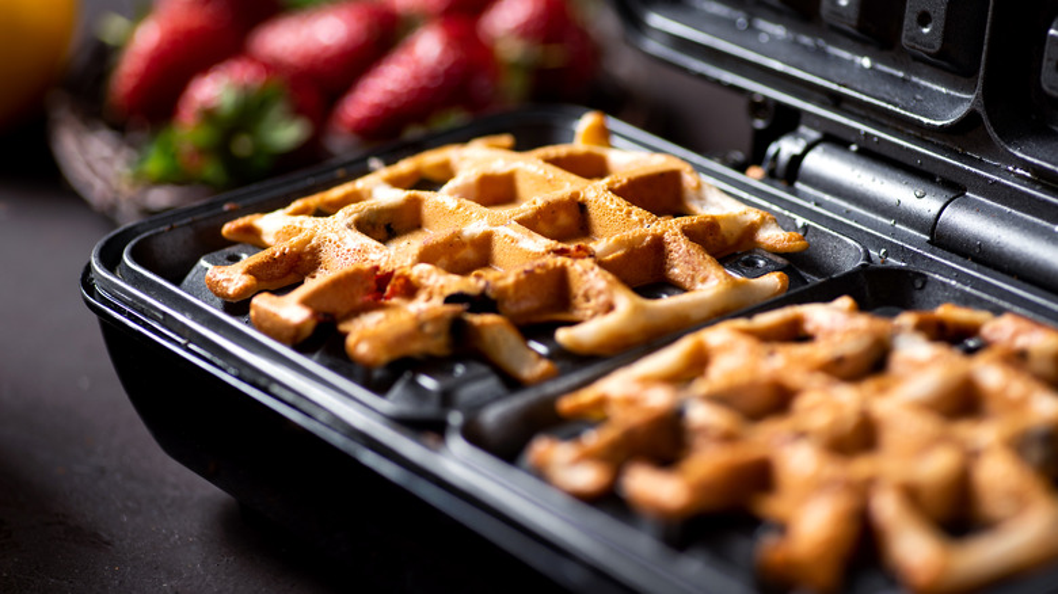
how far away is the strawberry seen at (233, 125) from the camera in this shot 49.8cm or so.
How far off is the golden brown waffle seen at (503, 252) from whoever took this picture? Estimated at 34.8cm.
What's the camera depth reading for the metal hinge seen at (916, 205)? 35.6cm from the camera.
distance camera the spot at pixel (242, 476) Its depth is about 34.0cm.
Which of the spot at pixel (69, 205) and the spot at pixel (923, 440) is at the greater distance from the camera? I'd go with the spot at pixel (69, 205).
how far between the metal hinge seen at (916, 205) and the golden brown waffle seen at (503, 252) Somewhere around 8.0cm.
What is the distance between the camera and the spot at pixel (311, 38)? The spot at pixel (311, 38) sits about 53.3cm away.
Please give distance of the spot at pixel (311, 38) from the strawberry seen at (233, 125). roughly 4.8cm
